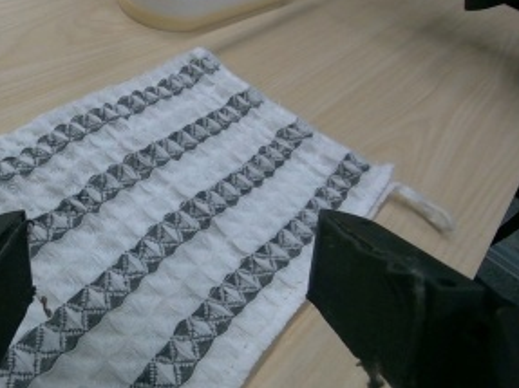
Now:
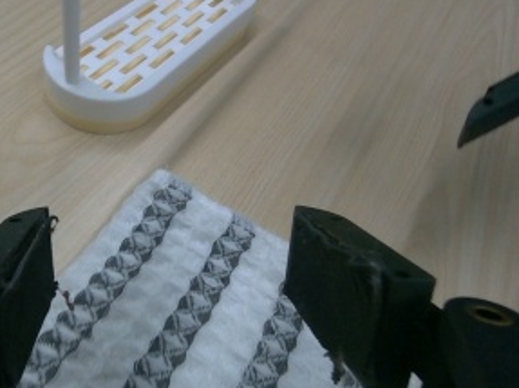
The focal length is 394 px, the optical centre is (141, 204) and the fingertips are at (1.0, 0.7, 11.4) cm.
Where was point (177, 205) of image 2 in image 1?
[208, 71]
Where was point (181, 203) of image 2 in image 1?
[211, 70]
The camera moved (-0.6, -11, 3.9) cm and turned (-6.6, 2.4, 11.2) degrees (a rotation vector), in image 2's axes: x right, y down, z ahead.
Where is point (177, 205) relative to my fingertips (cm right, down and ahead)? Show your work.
Match in image 1: (208, 71)
Lens distortion: small
With the camera's turn undone = (208, 71) rotated by (6.6, -2.4, -11.2) degrees = (161, 10)
Parallax in y = 10 - 205 = -195 px
Pixels from centre = 10 - 204 = -194 px
Depth = (focal length * move down - pixels from centre * move ahead) / parallax = (394 * (-11) - (-194) * 3.9) / (-195) = (-4334 - (-756.6)) / (-195) = -3577.4 / (-195) = 18.3 cm
Right of the camera = (x - centre x) * depth / focal length = (177 - 141) * 18.3 / 394 = 1.7 cm
Down from the camera = (y - centre y) * depth / focal length = (205 - 204) * 18.3 / 394 = 0.0 cm
From the fingertips = (right, down, depth) - fingertips = (1.7, 0.0, 18.3) - (1.0, 0.7, 11.4) = (0.7, -0.7, 6.9) cm
Between the fingers? no
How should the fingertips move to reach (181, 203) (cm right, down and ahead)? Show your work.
Match in image 1: (211, 70)
Lens distortion: small
With the camera's turn undone = (211, 70) rotated by (6.6, -2.4, -11.2) degrees = (164, 8)
Parallax in y = 8 - 203 = -195 px
Pixels from centre = 8 - 204 = -196 px
Depth = (focal length * move down - pixels from centre * move ahead) / parallax = (394 * (-11) - (-196) * 3.9) / (-195) = (-4334 - (-764.4)) / (-195) = -3569.6 / (-195) = 18.3 cm
Right of the camera = (x - centre x) * depth / focal length = (181 - 141) * 18.3 / 394 = 1.9 cm
Down from the camera = (y - centre y) * depth / focal length = (203 - 204) * 18.3 / 394 = 0.0 cm
From the fingertips = (right, down, depth) - fingertips = (1.9, 0.0, 18.3) - (1.0, 0.7, 11.4) = (0.9, -0.7, 6.9) cm
Between the fingers? no
